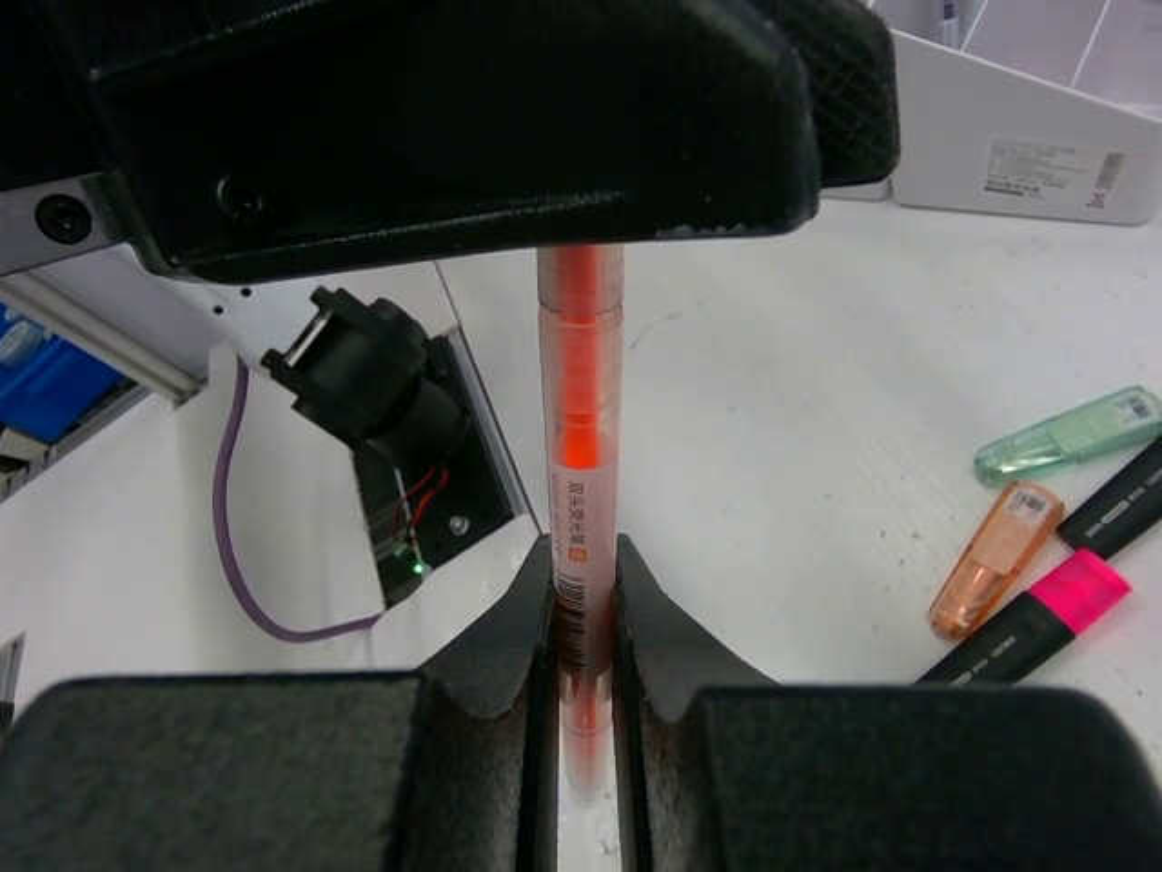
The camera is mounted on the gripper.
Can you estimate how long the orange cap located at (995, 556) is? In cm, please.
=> 8.5 cm
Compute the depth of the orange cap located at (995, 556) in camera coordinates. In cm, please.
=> 33.4 cm
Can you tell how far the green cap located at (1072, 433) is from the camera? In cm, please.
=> 34.5 cm
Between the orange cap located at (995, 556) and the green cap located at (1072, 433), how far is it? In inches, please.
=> 2.9 in
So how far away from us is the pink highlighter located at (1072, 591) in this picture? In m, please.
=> 0.311 m
